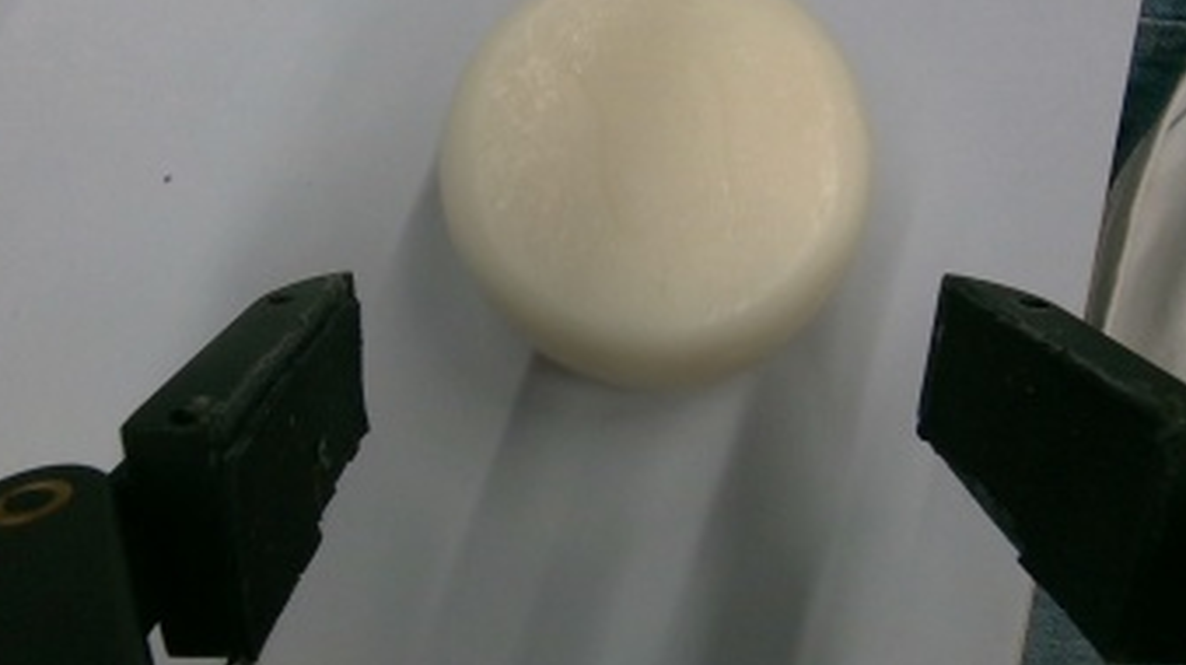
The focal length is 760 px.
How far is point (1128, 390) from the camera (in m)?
0.07
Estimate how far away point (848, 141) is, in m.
0.11
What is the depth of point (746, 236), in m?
0.10
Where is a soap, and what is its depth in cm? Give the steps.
Location: (655, 155)
Edges: (484, 286), (836, 51)
Apparent size = sqrt((836 - 484)^2 + (286 - 51)^2) = 423 px
Actual size: about 6.2 cm
Depth = focal length * actual size / apparent size = 760 * 6.2 / 423 = 11.1 cm
